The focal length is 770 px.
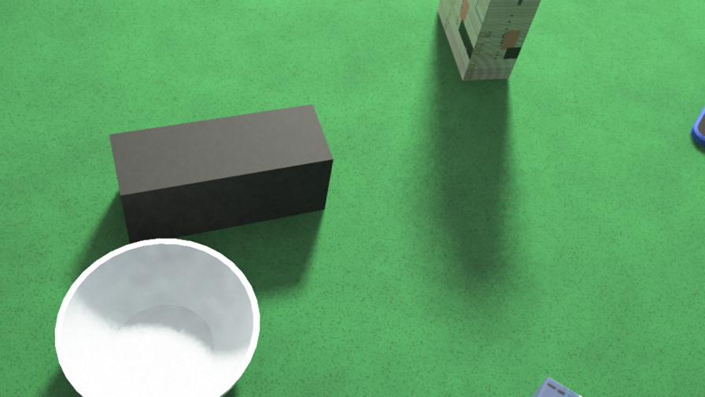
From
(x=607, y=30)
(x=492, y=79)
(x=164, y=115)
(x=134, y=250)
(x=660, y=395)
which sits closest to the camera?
(x=134, y=250)

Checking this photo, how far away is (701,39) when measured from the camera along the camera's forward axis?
637mm

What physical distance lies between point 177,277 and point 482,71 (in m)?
0.27

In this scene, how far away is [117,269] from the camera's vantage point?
419mm

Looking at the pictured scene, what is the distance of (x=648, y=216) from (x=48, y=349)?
0.38m

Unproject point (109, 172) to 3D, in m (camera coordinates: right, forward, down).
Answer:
(-0.152, 0.485, -0.017)

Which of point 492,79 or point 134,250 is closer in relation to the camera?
point 134,250

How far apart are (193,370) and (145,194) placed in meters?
0.10

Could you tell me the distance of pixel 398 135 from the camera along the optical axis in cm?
53.3

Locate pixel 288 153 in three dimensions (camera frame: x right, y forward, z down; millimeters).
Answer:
(-37, 446, -26)

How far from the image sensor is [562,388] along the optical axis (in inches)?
8.85

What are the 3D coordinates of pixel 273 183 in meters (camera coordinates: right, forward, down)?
(-0.046, 0.449, -0.008)

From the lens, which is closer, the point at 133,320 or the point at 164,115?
the point at 133,320

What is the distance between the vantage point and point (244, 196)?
45.1 centimetres

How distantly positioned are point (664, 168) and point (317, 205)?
25.2 cm

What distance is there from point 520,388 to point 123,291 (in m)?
0.23

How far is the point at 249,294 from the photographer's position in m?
0.41

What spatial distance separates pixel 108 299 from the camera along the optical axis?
1.374 ft

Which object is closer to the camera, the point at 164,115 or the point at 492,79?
the point at 164,115

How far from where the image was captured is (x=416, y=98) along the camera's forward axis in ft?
1.82

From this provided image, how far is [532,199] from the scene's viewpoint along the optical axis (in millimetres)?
516

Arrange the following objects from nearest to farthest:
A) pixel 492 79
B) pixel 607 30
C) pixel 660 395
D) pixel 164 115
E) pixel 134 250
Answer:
pixel 134 250 → pixel 660 395 → pixel 164 115 → pixel 492 79 → pixel 607 30

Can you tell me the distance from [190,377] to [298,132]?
0.15m
